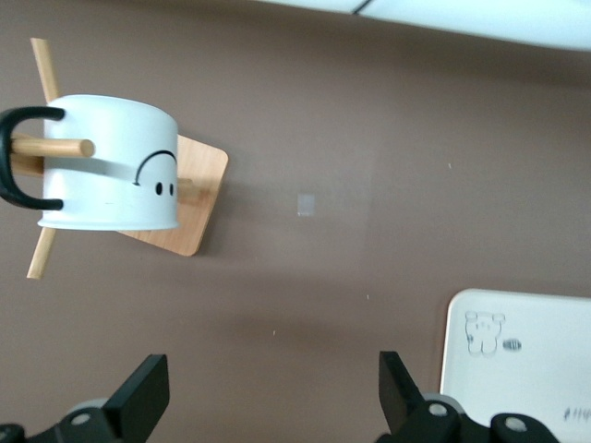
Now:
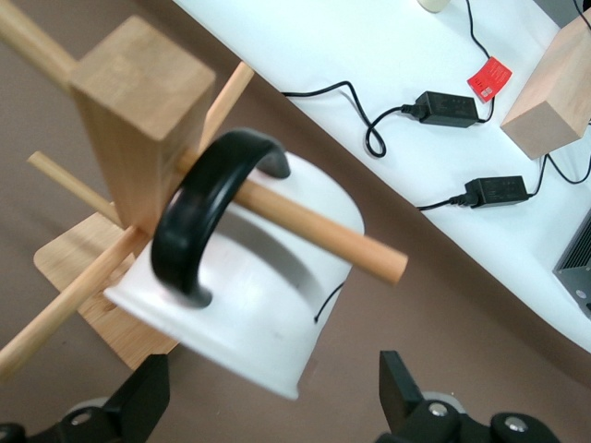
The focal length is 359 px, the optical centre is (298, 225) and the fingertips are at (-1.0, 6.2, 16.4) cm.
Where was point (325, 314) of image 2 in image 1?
[147, 177]
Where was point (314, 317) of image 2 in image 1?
[133, 183]
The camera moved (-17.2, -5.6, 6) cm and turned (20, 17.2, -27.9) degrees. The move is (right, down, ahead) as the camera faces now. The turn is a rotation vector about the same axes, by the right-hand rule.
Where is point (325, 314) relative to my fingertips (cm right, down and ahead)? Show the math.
Match in image 1: (147, 177)
Lens distortion: small
Without the rotation = (147, 177) rotated by (-20, -17.2, 27.9) degrees = (25, 197)
Parallax in x = 25 - 325 = -300 px
Pixels from centre = 25 - 298 = -273 px
Depth = (focal length · move right - pixels from centre · move ahead) / parallax = (359 · (-17.2) - (-273) · 6) / (-300) = (-6174.8 - (-1638)) / (-300) = -4536.8 / (-300) = 15.1 cm
Right of the camera = (x - centre x) · depth / focal length = (325 - 298) · 15.1 / 359 = 1.1 cm
Down from the camera = (y - centre y) · depth / focal length = (314 - 225) · 15.1 / 359 = 3.7 cm
Offset = (right, down, depth) - fingertips = (1.1, 3.7, 15.1) - (-1.0, 6.2, 16.4) = (2.1, -2.5, -1.3) cm
Is that point where the fingertips would close? no
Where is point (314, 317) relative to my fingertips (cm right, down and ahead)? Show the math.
Match in image 1: (133, 183)
Lens distortion: small
Without the rotation = (133, 183) rotated by (-20, -17.2, 27.9) degrees = (3, 194)
Parallax in x = 3 - 314 = -311 px
Pixels from centre = 3 - 298 = -295 px
Depth = (focal length · move right - pixels from centre · move ahead) / parallax = (359 · (-17.2) - (-295) · 6) / (-311) = (-6174.8 - (-1770)) / (-311) = -4404.8 / (-311) = 14.2 cm
Right of the camera = (x - centre x) · depth / focal length = (314 - 298) · 14.2 / 359 = 0.6 cm
Down from the camera = (y - centre y) · depth / focal length = (317 - 225) · 14.2 / 359 = 3.6 cm
Offset = (right, down, depth) - fingertips = (0.6, 3.6, 14.2) - (-1.0, 6.2, 16.4) = (1.6, -2.6, -2.2) cm
Is that point where the fingertips would close? no
